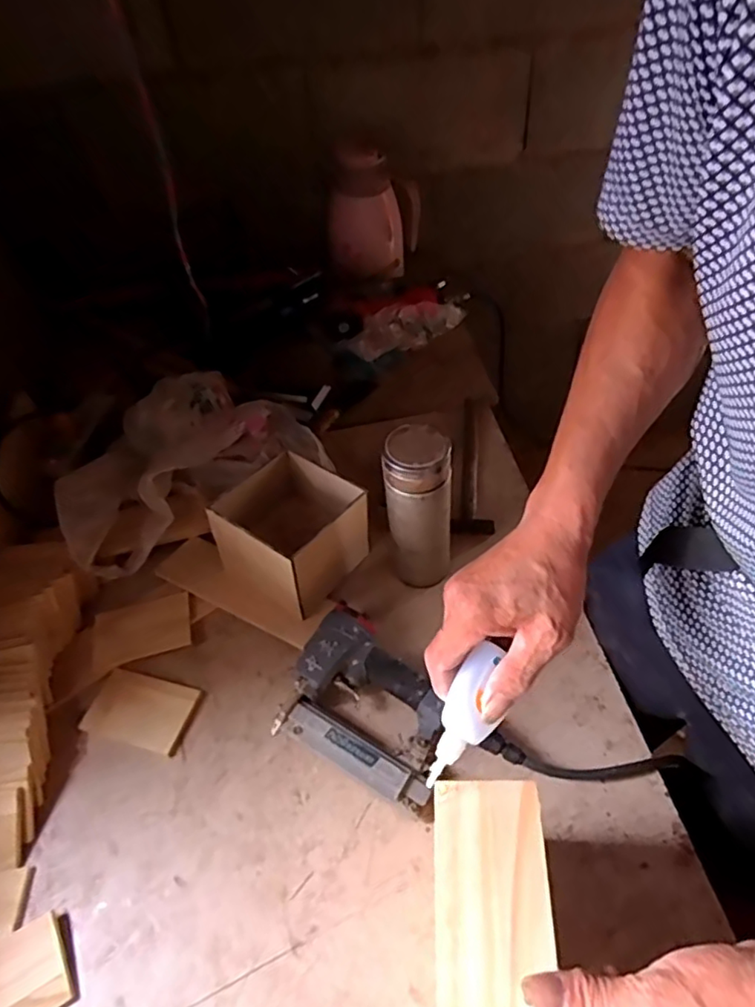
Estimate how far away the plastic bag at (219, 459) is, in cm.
80.1
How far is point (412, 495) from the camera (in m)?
0.622
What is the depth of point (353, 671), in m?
0.587
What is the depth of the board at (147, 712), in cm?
63.7
